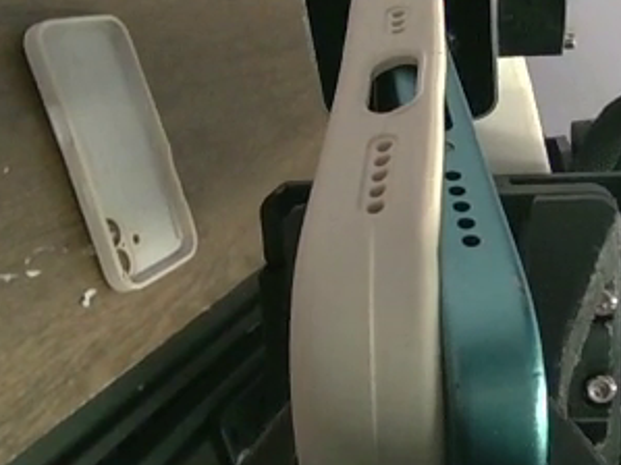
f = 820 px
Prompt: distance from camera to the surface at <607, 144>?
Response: about 260mm

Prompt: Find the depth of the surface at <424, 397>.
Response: about 74mm

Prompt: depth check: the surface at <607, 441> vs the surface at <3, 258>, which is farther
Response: the surface at <3, 258>

